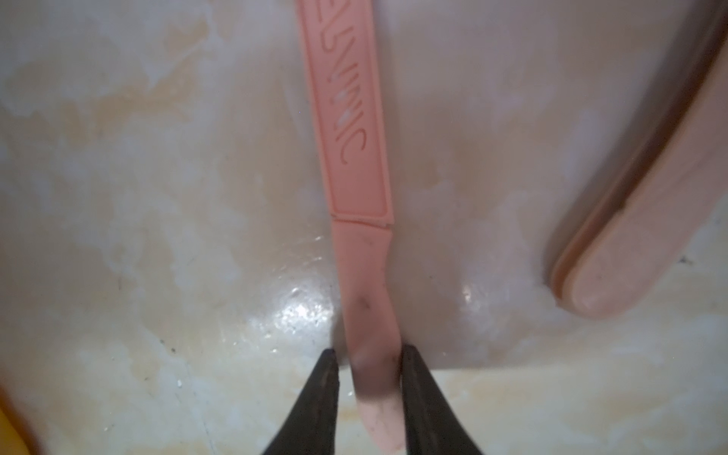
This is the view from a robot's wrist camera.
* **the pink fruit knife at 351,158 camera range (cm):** 8
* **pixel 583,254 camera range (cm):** 8
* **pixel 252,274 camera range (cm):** 10
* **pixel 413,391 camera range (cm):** 8
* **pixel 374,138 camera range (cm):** 8
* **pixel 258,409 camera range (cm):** 11
